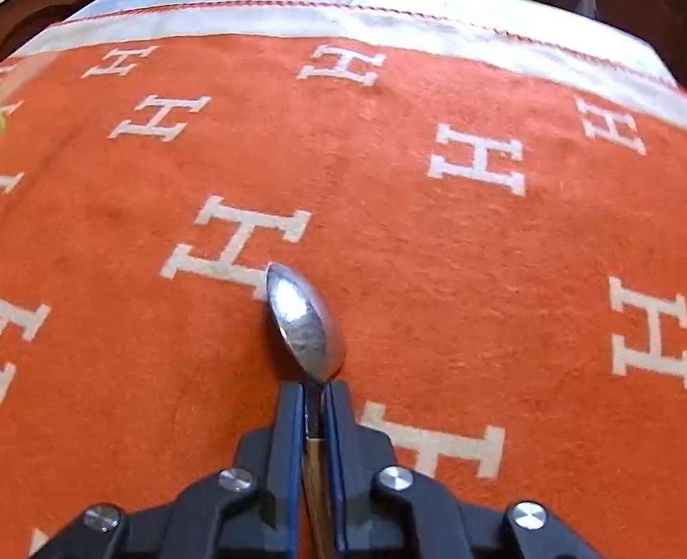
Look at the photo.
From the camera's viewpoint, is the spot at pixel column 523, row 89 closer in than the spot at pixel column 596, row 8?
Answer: yes
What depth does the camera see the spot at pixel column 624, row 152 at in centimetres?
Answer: 21.0
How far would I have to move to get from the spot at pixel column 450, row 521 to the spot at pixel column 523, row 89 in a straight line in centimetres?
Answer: 25.5
